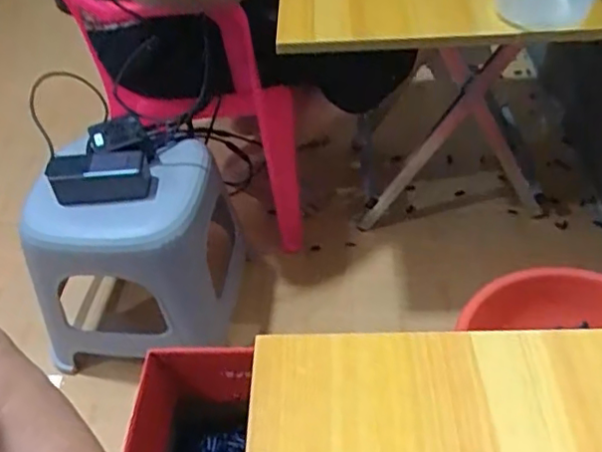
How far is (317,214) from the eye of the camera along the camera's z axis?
1246 millimetres

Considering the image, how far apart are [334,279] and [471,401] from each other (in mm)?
785

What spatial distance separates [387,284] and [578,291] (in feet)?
1.123

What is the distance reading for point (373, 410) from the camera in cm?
41.8

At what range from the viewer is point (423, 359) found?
17.10 inches

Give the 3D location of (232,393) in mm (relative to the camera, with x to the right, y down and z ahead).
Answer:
(-92, 225, 829)

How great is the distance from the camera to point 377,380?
0.431 metres

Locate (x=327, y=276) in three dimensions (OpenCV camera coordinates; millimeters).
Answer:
(52, 97, 1190)

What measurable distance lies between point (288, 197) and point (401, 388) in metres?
0.766

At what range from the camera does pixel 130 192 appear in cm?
87.8

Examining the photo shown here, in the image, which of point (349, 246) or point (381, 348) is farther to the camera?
point (349, 246)

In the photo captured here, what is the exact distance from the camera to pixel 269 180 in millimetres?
1116

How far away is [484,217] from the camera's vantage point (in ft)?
4.192

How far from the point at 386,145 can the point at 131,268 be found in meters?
0.625

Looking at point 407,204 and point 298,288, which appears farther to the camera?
point 407,204

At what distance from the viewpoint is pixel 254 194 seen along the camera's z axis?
1.199 meters

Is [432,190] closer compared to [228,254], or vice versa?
[228,254]

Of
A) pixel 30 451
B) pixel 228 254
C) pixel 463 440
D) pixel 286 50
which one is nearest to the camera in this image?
pixel 30 451

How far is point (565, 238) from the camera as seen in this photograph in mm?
1215

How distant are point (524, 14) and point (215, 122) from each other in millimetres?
505

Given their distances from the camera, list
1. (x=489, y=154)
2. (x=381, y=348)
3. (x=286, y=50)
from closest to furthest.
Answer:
1. (x=381, y=348)
2. (x=286, y=50)
3. (x=489, y=154)

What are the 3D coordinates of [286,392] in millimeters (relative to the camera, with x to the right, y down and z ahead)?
(-10, 116, 431)

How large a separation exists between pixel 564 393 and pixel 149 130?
2.249 feet
